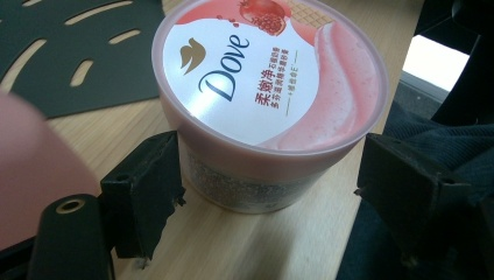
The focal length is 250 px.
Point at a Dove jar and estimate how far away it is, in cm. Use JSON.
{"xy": [272, 76], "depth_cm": 9.3}
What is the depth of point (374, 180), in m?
0.088
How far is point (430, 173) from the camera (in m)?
0.067
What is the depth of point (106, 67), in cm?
17.8
